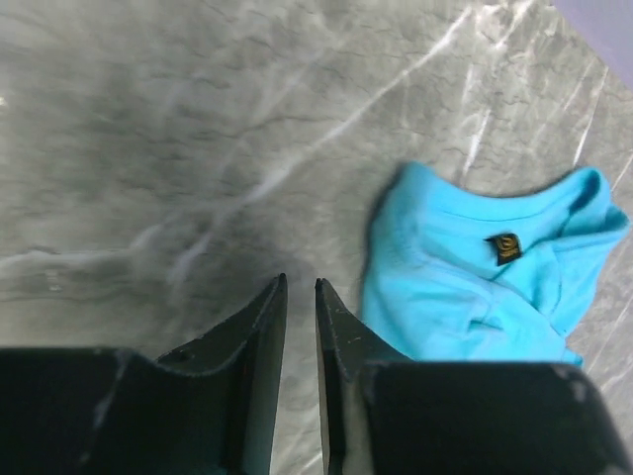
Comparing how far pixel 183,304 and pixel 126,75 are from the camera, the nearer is pixel 126,75.
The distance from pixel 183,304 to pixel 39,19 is 8.9cm.
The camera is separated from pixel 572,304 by 26.2cm.
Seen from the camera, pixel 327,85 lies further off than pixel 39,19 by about 4.4cm.
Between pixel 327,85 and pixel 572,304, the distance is 23.4cm.
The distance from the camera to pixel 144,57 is 10.7cm.
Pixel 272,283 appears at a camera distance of 13.6cm.
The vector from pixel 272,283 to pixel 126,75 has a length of 7.7cm.
